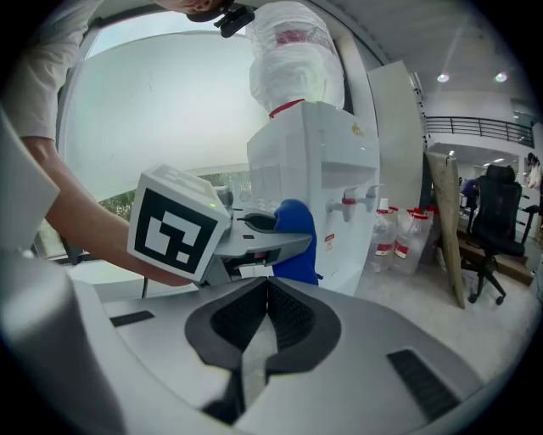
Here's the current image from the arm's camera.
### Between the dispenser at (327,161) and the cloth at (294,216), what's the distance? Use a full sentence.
The estimated distance from the cloth at (294,216) to the dispenser at (327,161) is 99 mm.

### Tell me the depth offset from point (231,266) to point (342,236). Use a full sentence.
With point (231,266) set to zero depth, point (342,236) sits at 176 mm.

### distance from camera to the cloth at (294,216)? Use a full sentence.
Relative to the camera, the cloth at (294,216) sits at a depth of 171 mm.

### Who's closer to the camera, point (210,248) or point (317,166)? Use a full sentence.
Comparing how far point (210,248) and point (317,166) are from the camera, the nearer is point (210,248).

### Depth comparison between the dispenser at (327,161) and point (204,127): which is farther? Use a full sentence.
Comparing the dispenser at (327,161) with point (204,127), the object at greater depth is point (204,127).

